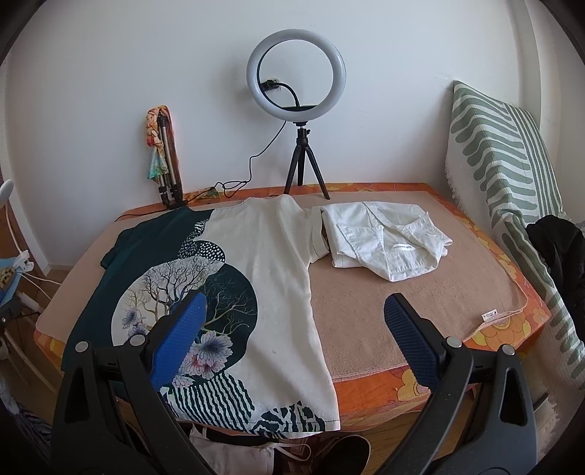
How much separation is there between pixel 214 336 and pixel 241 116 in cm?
58.8

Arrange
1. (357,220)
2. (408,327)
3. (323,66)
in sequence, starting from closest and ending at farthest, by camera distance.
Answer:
(408,327), (357,220), (323,66)

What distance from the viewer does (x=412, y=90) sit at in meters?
0.56

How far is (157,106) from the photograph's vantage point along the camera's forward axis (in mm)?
545

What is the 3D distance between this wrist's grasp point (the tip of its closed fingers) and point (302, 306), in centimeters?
20.4

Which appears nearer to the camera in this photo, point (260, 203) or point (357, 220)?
point (357, 220)

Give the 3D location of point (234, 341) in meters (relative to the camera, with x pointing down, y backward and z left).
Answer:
(0.153, -0.276, 0.082)

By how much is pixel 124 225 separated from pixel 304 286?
65.2 centimetres

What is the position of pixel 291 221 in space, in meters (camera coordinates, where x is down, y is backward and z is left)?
(-0.019, -0.503, 0.004)

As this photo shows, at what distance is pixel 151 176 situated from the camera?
59.8 centimetres

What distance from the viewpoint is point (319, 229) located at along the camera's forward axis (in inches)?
17.69

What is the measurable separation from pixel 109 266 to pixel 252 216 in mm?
388

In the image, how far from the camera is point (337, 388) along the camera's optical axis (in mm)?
215

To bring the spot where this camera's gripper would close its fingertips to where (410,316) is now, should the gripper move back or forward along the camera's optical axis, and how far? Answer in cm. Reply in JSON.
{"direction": "back", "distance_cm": 4.6}

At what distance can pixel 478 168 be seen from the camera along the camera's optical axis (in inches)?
20.33

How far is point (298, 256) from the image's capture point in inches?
15.81

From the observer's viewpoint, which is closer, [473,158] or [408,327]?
[408,327]

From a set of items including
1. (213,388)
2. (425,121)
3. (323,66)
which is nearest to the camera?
(213,388)

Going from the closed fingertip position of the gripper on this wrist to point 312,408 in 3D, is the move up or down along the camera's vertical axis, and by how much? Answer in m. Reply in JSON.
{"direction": "down", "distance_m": 0.153}

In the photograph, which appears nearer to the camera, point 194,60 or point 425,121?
point 194,60

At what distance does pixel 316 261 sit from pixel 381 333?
0.591ft

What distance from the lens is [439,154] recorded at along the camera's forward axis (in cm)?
67.6

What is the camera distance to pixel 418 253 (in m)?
0.37

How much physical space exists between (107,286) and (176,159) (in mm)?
442

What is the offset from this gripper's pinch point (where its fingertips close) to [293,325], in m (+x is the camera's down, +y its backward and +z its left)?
(0.096, -0.166, 0.002)

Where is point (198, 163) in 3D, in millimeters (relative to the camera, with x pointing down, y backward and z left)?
(-219, -674, 313)

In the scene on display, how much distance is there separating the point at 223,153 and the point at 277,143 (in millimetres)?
175
